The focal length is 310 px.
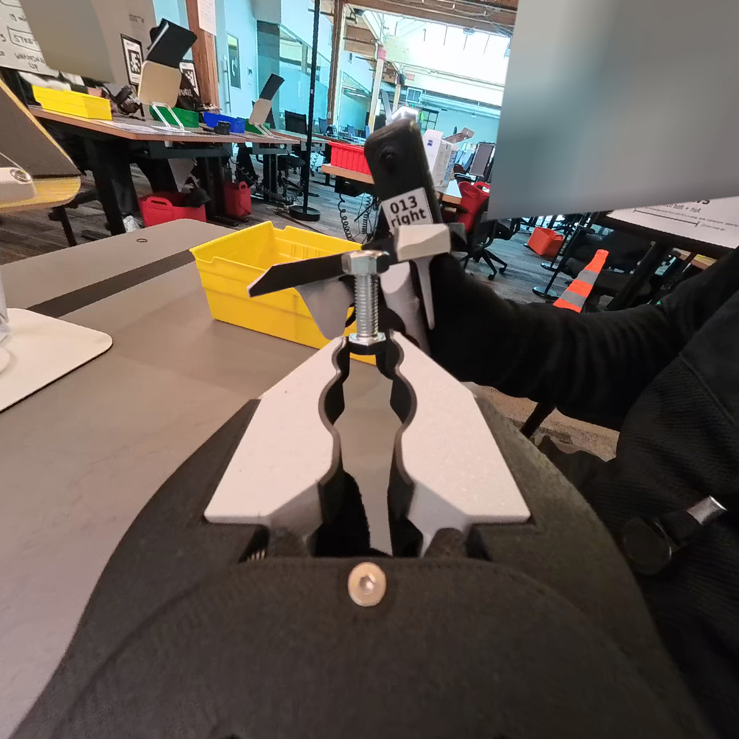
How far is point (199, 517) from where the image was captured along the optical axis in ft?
0.206

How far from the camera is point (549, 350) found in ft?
1.014

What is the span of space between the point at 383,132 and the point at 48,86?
2.982 metres

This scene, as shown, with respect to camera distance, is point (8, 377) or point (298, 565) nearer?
point (298, 565)

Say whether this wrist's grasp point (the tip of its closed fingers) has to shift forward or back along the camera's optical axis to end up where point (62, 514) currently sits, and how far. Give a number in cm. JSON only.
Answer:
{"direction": "forward", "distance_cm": 7.9}

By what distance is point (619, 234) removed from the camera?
2.313 meters

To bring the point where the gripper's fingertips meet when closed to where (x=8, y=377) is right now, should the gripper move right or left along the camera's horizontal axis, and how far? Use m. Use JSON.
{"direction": "left", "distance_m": 0.365}

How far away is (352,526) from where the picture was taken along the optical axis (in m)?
0.262

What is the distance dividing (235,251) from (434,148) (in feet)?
5.141

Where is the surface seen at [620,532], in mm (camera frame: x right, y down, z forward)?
(171, 111, 211)

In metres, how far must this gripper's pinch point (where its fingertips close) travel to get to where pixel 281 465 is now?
0.090

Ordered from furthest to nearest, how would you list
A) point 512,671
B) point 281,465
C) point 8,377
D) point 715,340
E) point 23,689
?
point 8,377
point 715,340
point 23,689
point 281,465
point 512,671

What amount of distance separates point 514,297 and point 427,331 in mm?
2996

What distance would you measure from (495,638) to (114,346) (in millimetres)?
479

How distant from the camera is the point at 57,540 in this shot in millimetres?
218

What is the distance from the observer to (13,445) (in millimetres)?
264

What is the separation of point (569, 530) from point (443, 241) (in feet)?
0.497

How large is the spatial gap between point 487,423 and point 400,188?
0.236 metres

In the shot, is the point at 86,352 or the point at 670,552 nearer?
the point at 670,552

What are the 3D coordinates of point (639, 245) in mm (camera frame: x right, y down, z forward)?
(1952, -895, 2241)

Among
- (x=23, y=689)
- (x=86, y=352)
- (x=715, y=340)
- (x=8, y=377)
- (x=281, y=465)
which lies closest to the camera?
(x=281, y=465)

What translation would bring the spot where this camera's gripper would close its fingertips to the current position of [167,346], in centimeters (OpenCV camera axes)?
(-26.1, -1.4, 24.8)

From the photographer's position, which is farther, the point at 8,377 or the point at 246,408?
the point at 8,377

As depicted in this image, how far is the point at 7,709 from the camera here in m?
0.158

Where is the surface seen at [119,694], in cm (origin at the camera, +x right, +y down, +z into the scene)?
(-3.1, 4.1, 3.9)

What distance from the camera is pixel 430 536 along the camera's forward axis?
0.073m

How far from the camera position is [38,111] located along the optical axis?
1.733 metres
